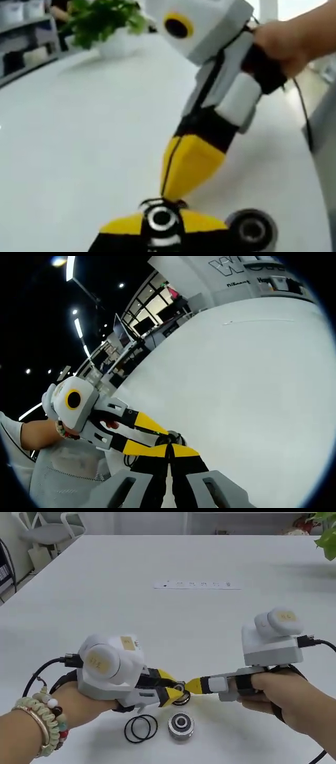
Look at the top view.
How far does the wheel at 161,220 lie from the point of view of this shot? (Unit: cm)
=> I'd estimate 11.8 cm.
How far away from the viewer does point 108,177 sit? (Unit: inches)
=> Point 108,177 sits about 7.2 in away.
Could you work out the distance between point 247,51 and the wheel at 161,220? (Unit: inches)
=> My estimate is 5.2 in.
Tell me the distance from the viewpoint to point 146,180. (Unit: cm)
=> I'd estimate 17.7 cm.
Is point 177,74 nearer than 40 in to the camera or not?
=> yep
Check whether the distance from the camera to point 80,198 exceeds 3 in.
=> yep
